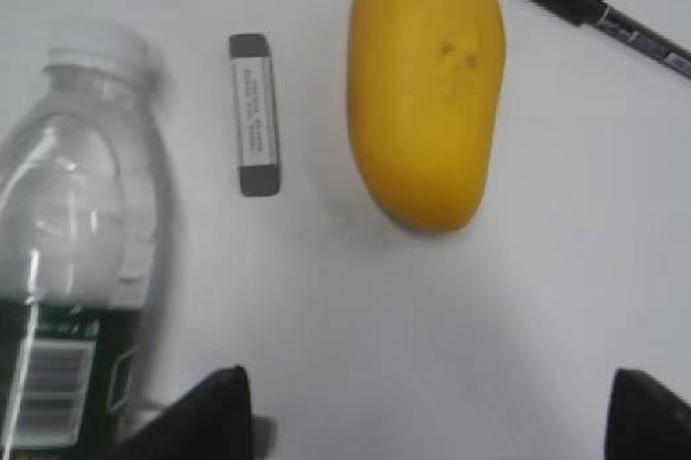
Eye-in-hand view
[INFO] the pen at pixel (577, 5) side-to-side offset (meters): right by 0.071
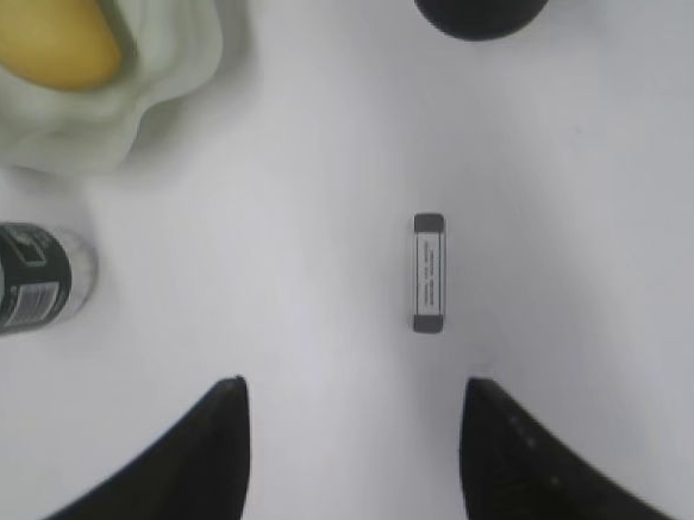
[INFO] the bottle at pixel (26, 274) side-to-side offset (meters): left by 0.145
